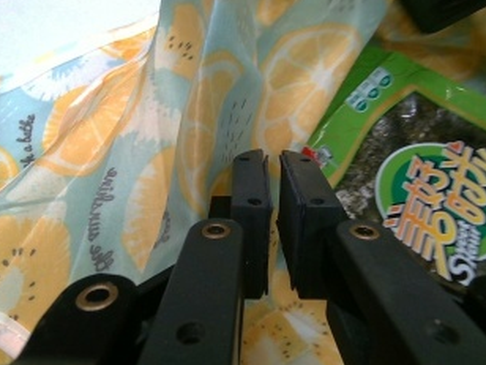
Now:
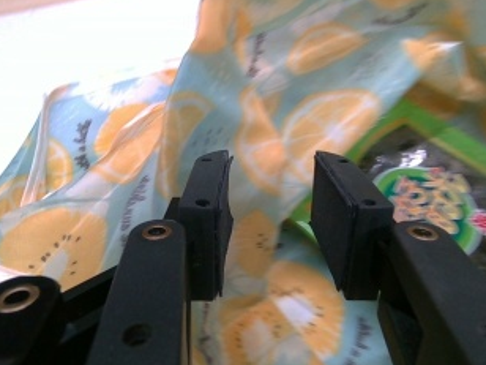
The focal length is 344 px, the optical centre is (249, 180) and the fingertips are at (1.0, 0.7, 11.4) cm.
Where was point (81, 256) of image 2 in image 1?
[40, 275]
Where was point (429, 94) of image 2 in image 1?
[441, 51]
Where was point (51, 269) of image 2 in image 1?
[3, 295]
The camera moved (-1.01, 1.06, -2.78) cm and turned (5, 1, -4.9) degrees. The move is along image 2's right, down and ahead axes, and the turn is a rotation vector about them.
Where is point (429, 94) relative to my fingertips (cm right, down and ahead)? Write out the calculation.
In image 1: (441, 51)
Lens distortion: small
With the camera's turn undone = (441, 51) rotated by (-5, -1, 4.9) degrees = (437, 101)
Shift in x = 437 - 429 = 8 px, too small to triangulate
Depth ~ 19.3 cm
Right of the camera = (x - centre x) * depth / focal length = (429 - 249) * 19.3 / 344 = 10.1 cm
Down from the camera = (y - centre y) * depth / focal length = (94 - 180) * 19.3 / 344 = -4.8 cm
Offset = (right, down, depth) - fingertips = (10.1, -4.8, 19.3) - (1.0, 0.7, 11.4) = (9.1, -5.5, 7.9) cm
If I closed now, would that point be between the fingertips? no
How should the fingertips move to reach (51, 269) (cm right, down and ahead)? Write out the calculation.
In image 1: (3, 295)
Lens distortion: small
With the camera's turn undone = (3, 295) rotated by (-5, -1, 4.9) degrees = (-25, 308)
Shift in x = -25 - 51 = -76 px
Pixels from centre = -25 - 249 = -274 px
Depth = (focal length * move right - pixels from centre * move ahead) / shift = (344 * (-1.01) - (-274) * (-2.78)) / (-76) = (-347.44 - 761.72) / (-76) = -1109.16 / (-76) = 14.6 cm
Right of the camera = (x - centre x) * depth / focal length = (51 - 249) * 14.6 / 344 = -8.4 cm
Down from the camera = (y - centre y) * depth / focal length = (269 - 180) * 14.6 / 344 = 3.8 cm
Offset = (right, down, depth) - fingertips = (-8.4, 3.8, 14.6) - (1.0, 0.7, 11.4) = (-9.4, 3.1, 3.2) cm
If I closed now, would that point be between the fingertips? no
